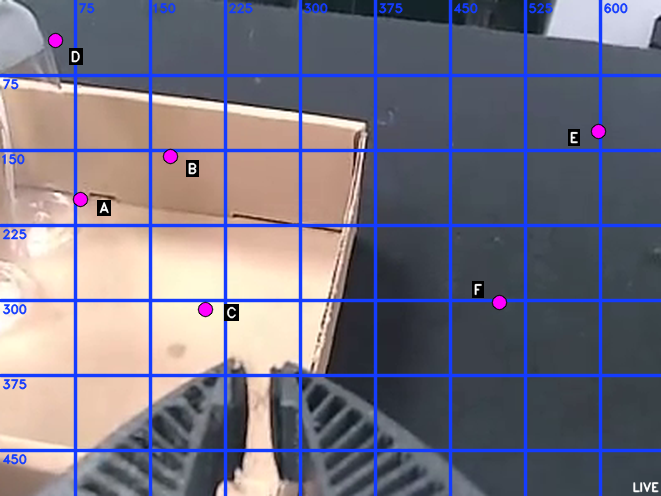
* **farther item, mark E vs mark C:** mark E
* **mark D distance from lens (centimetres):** 40.1
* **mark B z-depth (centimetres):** 28.4
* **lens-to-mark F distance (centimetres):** 27.4
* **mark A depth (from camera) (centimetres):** 30.0
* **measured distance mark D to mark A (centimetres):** 14.4
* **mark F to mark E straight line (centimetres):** 12.3
